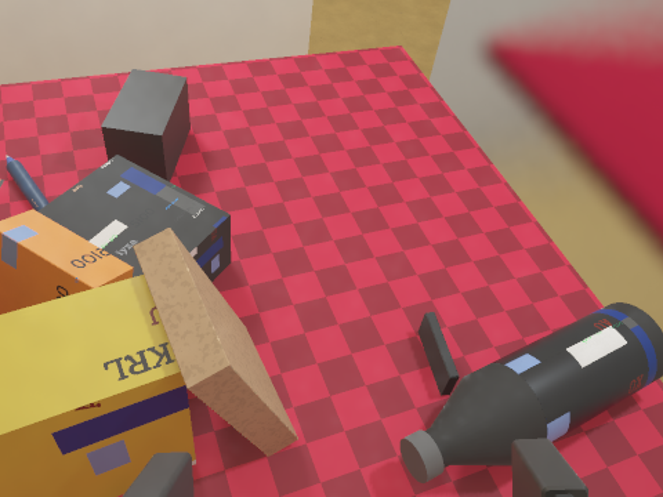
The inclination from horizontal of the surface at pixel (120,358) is 0 degrees.
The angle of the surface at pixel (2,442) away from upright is 1 degree.
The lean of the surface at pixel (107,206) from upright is 90 degrees.
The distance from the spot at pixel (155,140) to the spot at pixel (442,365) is 304 millimetres.
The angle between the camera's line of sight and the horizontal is 48 degrees.
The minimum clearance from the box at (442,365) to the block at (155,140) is 264 millimetres.
